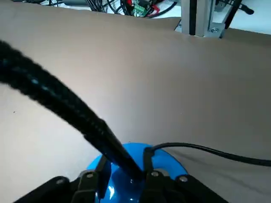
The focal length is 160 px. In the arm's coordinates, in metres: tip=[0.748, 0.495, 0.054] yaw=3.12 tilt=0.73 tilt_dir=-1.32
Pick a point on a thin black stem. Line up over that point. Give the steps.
Thin black stem: pixel (59, 104)
Going straight down, the gripper lands at: (132, 164)
Offset right in the picture: about 0.010 m (as if seen from straight overhead; perspective puts the point's pixel left of the landing spot)
Offset up in the picture: about -0.010 m (as if seen from straight overhead; perspective puts the point's pixel above the landing spot)
Picture right, in the arm's axes = (cos(yaw), sin(yaw)) = (cos(3.12), sin(3.12)) = (-1.000, 0.022)
Picture up, in the arm's axes = (-sin(yaw), cos(yaw)) = (-0.022, -1.000)
Move = offset right * picture right + offset up * picture up = 0.010 * (-1.000, 0.022) + (-0.010) * (-0.022, -1.000) = (-0.010, 0.010) m
Target = tip + move = (0.748, 0.495) + (-0.010, 0.010) = (0.738, 0.505) m
Length of the move = sqrt((-0.010)^2 + 0.010^2) = 0.014 m
Lined up before the move (within 0.02 m)? 0.014 < 0.02, so yes
